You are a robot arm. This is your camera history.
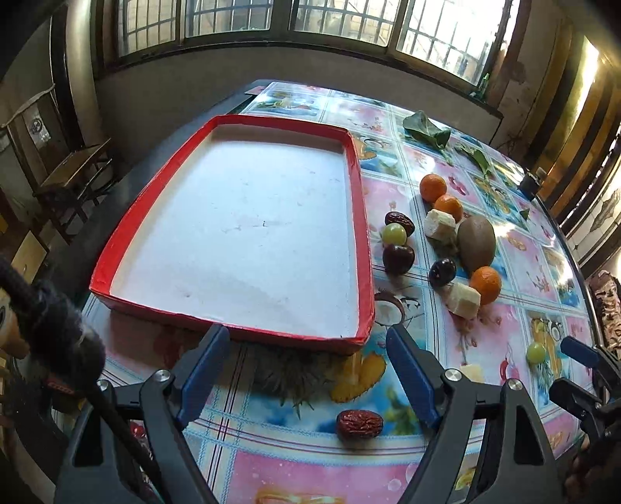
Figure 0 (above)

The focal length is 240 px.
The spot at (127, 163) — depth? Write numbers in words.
One hundred thirty-seven centimetres
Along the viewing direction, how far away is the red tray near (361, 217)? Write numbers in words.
Nineteen centimetres
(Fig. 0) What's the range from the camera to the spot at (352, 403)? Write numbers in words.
Thirteen centimetres
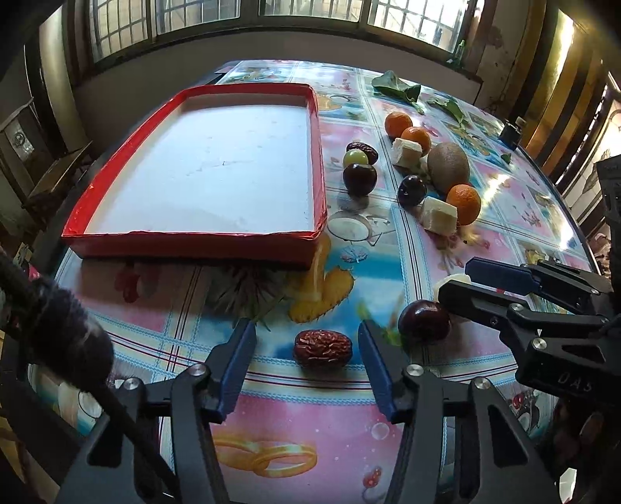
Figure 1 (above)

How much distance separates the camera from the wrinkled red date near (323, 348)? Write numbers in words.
Eleven centimetres
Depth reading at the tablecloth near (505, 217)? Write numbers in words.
Twenty centimetres
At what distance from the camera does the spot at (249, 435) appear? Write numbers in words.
Nine centimetres
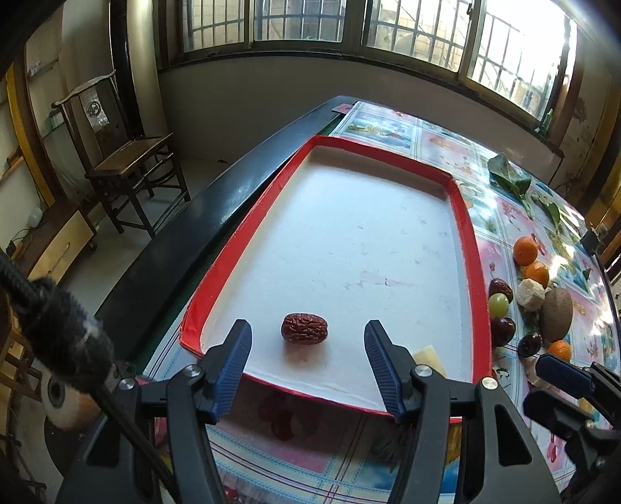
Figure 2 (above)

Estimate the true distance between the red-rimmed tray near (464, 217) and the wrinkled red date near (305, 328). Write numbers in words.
Twenty-one centimetres
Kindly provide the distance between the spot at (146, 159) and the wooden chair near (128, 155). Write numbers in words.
Fourteen centimetres
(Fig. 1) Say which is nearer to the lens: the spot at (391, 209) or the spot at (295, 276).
The spot at (295, 276)
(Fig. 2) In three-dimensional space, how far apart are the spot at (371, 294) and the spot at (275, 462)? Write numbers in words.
Fourteen centimetres
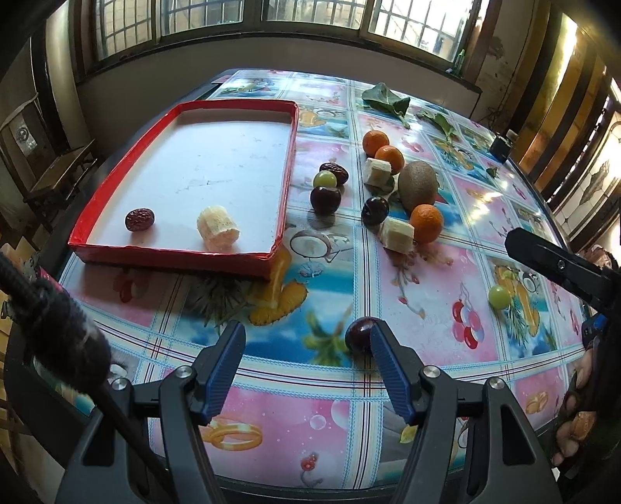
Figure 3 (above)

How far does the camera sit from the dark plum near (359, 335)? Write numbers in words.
Thirteen centimetres
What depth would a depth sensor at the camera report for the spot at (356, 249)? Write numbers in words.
Twenty centimetres
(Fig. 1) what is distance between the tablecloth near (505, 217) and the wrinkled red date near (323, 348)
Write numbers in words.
Twenty-six centimetres
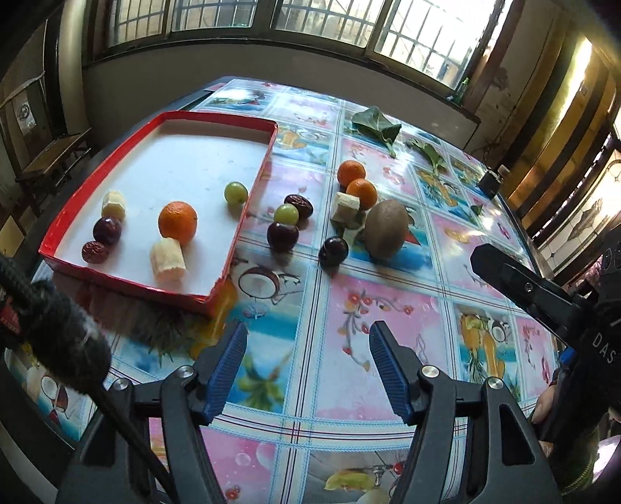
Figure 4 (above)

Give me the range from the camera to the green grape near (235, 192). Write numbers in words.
Twenty-one centimetres
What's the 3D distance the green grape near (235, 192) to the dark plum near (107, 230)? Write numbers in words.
Thirteen centimetres
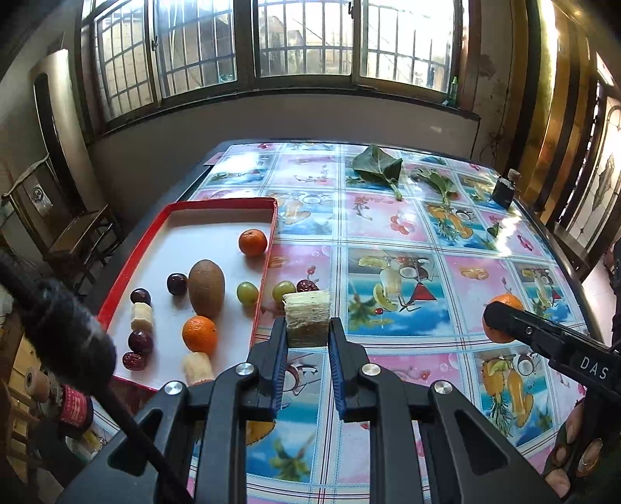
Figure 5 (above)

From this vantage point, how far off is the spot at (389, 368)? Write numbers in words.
Twenty centimetres
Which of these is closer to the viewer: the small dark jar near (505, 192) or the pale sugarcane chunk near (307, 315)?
The pale sugarcane chunk
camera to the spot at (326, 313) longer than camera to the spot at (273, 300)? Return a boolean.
False
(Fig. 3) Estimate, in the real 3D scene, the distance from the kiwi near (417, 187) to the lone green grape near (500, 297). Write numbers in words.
Thirteen centimetres
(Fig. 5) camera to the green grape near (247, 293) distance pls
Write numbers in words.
Twenty-four centimetres
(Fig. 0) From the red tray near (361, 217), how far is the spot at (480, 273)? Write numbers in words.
Twelve centimetres
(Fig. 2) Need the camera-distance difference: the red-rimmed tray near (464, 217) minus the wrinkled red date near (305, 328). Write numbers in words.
Eight centimetres
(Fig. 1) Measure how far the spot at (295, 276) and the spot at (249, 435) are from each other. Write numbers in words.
Nine centimetres
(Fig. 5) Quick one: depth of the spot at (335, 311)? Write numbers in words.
Twenty-four centimetres
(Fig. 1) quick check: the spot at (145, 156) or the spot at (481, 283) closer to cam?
The spot at (481, 283)
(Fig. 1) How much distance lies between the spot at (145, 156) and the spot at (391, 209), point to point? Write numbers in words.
Twenty-five centimetres
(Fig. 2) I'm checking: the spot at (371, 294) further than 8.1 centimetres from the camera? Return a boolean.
True
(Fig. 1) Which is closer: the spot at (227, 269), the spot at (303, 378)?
The spot at (303, 378)
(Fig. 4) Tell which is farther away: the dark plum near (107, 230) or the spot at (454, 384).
The dark plum near (107, 230)
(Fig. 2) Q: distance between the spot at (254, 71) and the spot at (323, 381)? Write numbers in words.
One hundred forty-seven centimetres
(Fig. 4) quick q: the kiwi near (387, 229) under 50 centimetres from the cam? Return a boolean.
True
